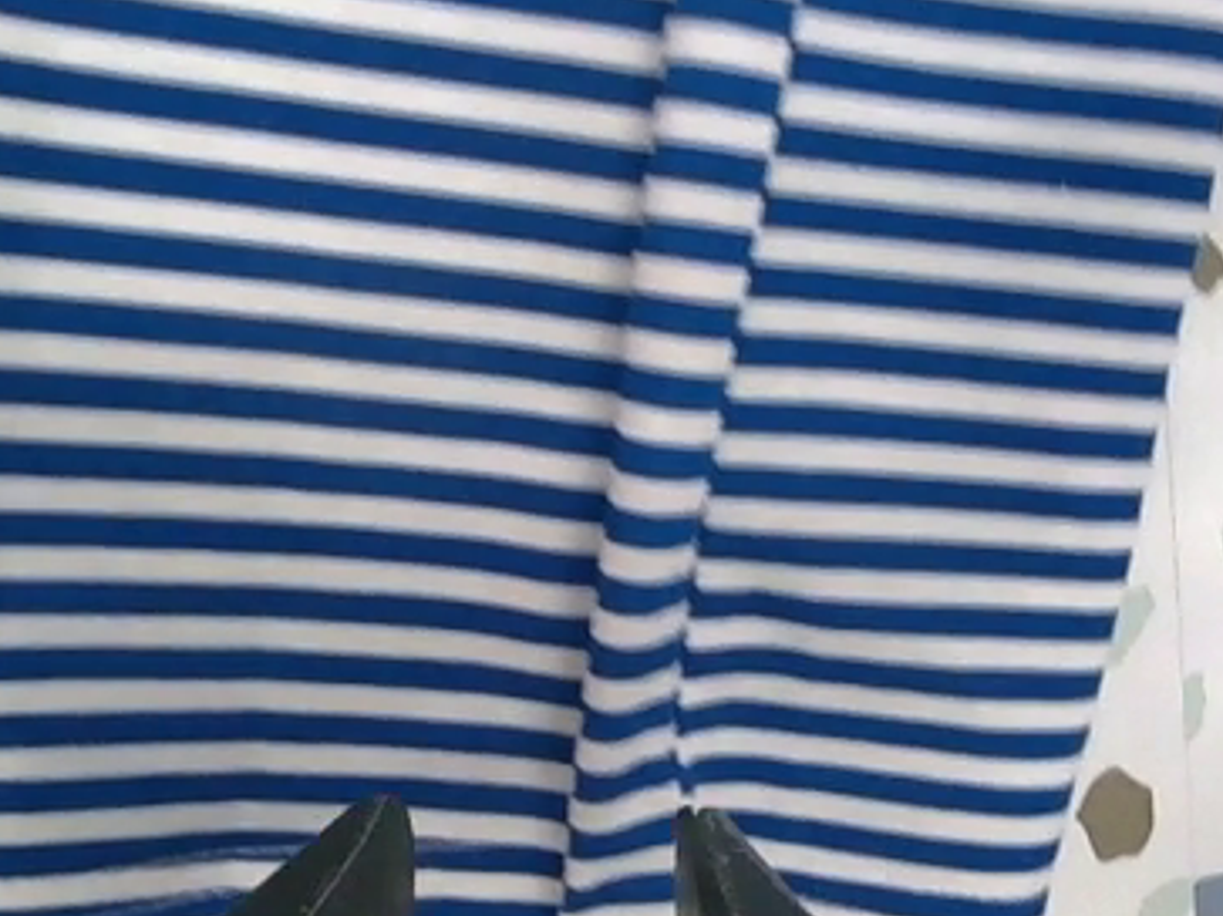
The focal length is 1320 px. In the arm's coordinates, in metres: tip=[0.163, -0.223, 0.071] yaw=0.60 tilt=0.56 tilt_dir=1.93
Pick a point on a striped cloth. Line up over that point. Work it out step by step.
Striped cloth: at (503, 301)
Spot straight below the gripper: (496, 655)
Gap right in the picture ≈ 0.001 m
Gap up in the picture ≈ 0.054 m
Picture right, in the arm's axes = (cos(yaw), sin(yaw)) = (cos(0.60), sin(0.60)) = (0.825, 0.565)
Picture up, in the arm's axes = (-sin(yaw), cos(yaw)) = (-0.565, 0.825)
Move = gap right * picture right + gap up * picture up = 0.001 * (0.825, 0.565) + 0.054 * (-0.565, 0.825) = (-0.030, 0.045) m
Goal = tip + move = (0.163, -0.223) + (-0.030, 0.045) = (0.133, -0.178) m
Distance to move = sqrt((-0.030)^2 + 0.045^2) = 0.054 m
Lined up before the move (within 0.02 m)? 0.054 >= 0.02, so no
